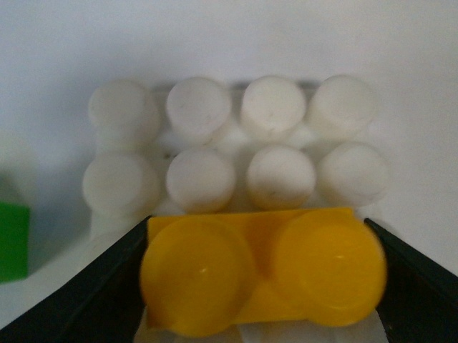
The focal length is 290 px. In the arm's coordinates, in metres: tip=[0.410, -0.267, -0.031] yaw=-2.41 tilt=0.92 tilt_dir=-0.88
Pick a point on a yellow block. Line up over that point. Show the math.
Yellow block: at (217, 271)
Where the gripper would land: (257, 227)
Error right in the picture ≈ -0.015 m
Error up in the picture ≈ -0.018 m
Picture right, in the arm's axes = (cos(yaw), sin(yaw)) = (cos(-2.41), sin(-2.41)) = (-0.744, -0.668)
Picture up, in the arm's axes = (-sin(yaw), cos(yaw)) = (0.668, -0.744)
Move = error right * picture right + error up * picture up = -0.015 * (-0.744, -0.668) + (-0.018) * (0.668, -0.744) = (-0.001, 0.023) m
New position = tip + move = (0.410, -0.267) + (-0.001, 0.023) = (0.409, -0.244) m
Distance to move = sqrt((-0.001)^2 + 0.023^2) = 0.023 m
Lined up to begin with (within 0.02 m)? 0.023 >= 0.02, so no
